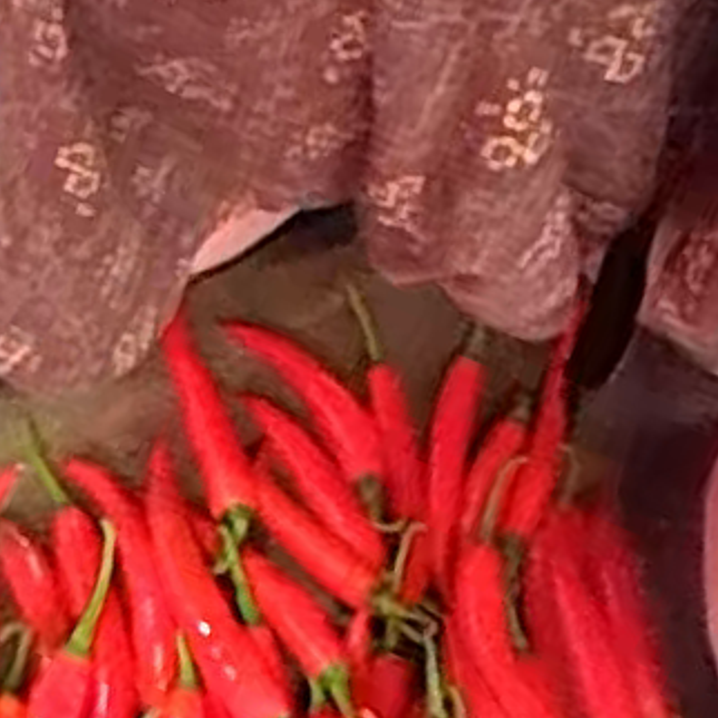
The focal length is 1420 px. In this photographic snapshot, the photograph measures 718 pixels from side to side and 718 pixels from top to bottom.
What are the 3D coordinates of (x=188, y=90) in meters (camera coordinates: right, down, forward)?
(-0.034, -0.052, 0.279)

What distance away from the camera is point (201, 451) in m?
0.598

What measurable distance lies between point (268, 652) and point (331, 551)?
0.188 feet

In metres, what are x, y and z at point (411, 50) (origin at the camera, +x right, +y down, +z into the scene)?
(0.008, -0.053, 0.253)

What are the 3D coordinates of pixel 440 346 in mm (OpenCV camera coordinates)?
(35, -5, 649)

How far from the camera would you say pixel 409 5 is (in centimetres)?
24.4

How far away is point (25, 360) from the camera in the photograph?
1.104 feet

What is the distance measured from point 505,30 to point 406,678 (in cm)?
35.3

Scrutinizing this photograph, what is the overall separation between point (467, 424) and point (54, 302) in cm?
32.5

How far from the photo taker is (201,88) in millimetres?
276

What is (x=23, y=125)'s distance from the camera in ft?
0.888

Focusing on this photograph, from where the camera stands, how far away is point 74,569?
565mm

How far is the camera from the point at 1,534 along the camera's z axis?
1.869ft

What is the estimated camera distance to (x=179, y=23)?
0.817 feet

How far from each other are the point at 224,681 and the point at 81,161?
0.987 feet

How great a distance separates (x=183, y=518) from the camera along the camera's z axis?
1.876ft
